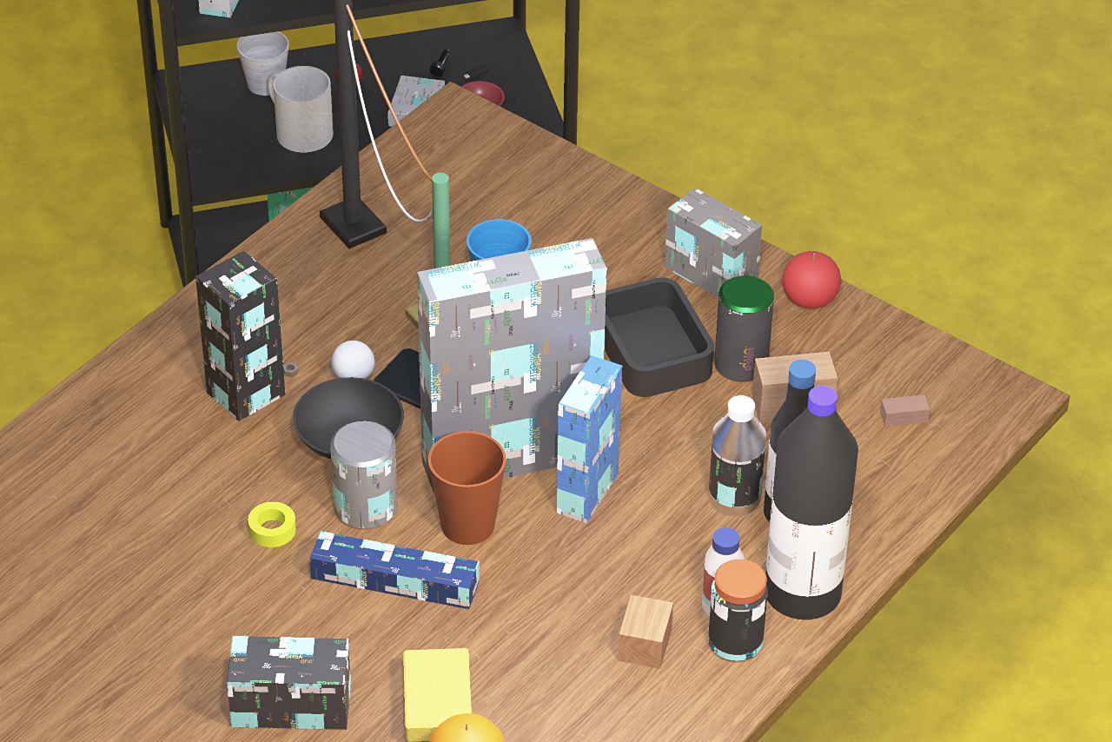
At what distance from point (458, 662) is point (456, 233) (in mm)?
746

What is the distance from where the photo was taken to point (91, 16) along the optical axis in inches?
212.97

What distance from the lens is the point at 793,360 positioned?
3605 mm

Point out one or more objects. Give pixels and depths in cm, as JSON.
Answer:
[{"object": "box", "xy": [394, 570], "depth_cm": 339.1}, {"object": "bowl", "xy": [344, 409], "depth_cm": 361.4}]

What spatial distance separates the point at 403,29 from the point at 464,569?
2175mm

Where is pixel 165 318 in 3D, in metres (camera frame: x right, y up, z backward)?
(-0.484, 0.065, -3.737)

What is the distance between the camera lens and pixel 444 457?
11.323 ft

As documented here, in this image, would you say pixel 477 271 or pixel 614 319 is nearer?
pixel 477 271

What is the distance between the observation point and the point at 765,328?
3.615 meters

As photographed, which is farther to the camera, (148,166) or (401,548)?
(148,166)

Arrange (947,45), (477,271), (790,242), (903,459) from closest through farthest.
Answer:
(477,271)
(903,459)
(790,242)
(947,45)

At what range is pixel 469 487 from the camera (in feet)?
11.104

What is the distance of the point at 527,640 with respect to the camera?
11.044 feet

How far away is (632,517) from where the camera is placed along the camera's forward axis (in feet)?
11.495

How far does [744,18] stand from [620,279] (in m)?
1.729

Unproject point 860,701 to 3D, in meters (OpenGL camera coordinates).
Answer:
(0.433, -0.470, -4.289)

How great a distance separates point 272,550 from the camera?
3.460 metres

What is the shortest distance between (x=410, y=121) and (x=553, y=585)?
2.782 ft
